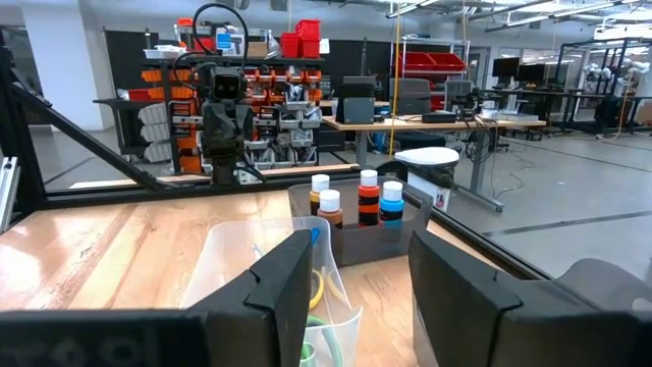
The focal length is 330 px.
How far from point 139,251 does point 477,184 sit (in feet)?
10.177

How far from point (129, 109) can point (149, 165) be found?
81.4 centimetres

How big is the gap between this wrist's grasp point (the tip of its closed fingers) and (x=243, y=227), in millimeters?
334

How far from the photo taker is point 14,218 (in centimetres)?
59.3

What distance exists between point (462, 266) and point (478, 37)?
596.9cm

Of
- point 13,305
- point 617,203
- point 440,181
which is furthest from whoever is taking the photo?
point 617,203

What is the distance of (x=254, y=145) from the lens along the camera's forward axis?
2348mm

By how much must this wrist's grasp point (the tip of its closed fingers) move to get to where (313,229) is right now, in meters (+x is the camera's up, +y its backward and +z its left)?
(-0.038, -0.298, 0.029)

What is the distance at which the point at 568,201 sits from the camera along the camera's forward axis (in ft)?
9.784

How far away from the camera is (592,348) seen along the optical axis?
4.0cm

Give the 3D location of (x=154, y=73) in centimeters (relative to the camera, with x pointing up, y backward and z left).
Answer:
(82.6, -243.7, 130.4)

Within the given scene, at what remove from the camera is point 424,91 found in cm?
335.7

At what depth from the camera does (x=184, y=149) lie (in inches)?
105.30

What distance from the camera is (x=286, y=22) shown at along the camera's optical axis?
16.060 ft

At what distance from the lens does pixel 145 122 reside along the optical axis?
103.97 inches

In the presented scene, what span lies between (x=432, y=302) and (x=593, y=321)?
0.159ft

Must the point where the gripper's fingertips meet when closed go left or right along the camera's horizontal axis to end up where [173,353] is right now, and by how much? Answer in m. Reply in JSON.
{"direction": "left", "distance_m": 0.027}

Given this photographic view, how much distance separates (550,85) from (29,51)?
7.114 meters

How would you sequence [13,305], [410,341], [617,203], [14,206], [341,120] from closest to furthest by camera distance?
1. [410,341]
2. [13,305]
3. [14,206]
4. [341,120]
5. [617,203]

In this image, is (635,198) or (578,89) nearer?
(635,198)

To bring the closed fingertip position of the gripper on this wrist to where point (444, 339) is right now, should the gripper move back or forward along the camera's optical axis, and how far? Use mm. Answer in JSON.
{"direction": "back", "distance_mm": 29}

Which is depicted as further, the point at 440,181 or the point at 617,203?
the point at 617,203

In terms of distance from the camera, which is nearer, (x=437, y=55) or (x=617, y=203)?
(x=617, y=203)

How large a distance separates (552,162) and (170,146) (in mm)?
4475

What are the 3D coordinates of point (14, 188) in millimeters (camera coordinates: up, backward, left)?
(-7, -587, 568)

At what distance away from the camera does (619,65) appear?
4.579m

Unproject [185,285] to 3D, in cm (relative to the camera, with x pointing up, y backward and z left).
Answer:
(-12.7, -40.7, 17.8)
